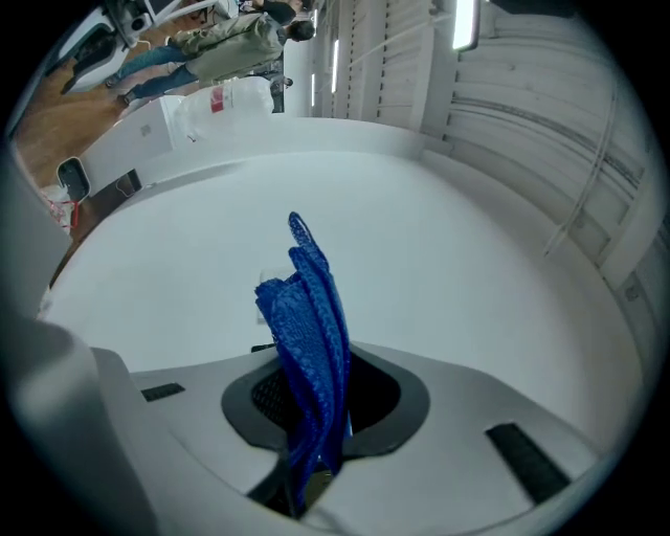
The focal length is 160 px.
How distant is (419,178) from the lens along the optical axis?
76.0cm

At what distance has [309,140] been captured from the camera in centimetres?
103.3

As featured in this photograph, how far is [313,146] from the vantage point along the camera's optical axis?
106.0 cm

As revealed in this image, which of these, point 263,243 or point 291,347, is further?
point 263,243

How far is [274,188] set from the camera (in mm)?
490

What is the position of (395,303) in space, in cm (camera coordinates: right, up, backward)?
(8.7, -5.6, -22.2)

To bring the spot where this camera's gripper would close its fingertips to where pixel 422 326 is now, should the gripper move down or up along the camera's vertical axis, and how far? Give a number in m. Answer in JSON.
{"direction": "down", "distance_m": 0.033}

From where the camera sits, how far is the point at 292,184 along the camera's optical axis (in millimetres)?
523

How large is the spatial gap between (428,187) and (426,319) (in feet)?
2.333

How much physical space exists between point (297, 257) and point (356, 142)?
145.6 centimetres

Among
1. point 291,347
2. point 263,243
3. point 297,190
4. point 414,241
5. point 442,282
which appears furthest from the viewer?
point 297,190

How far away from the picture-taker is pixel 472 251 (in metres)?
0.330

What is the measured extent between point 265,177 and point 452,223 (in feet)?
2.374

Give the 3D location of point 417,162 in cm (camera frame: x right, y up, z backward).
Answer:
(74.3, 94.0, -120.9)

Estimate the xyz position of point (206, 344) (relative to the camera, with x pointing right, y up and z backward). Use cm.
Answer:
(-16.4, -10.1, -15.5)

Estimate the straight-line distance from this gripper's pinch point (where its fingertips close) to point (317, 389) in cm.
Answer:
4.1

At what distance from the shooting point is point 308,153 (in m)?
1.016

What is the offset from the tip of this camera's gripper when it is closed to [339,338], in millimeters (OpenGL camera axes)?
(9, 12, 23)

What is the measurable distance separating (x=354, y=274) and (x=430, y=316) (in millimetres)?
134

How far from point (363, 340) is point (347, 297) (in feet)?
0.212

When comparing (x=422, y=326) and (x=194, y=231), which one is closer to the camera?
(x=422, y=326)

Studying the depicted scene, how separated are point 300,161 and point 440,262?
2.880 ft

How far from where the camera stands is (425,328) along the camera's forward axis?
19.5cm

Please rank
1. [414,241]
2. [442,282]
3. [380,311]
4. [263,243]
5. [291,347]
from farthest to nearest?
[414,241] > [263,243] > [442,282] > [380,311] > [291,347]

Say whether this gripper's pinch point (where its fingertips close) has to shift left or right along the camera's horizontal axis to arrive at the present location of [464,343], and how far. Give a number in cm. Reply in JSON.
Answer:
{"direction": "right", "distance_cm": 19.2}

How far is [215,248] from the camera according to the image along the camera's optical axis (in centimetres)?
27.4

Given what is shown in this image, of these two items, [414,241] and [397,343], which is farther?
[414,241]
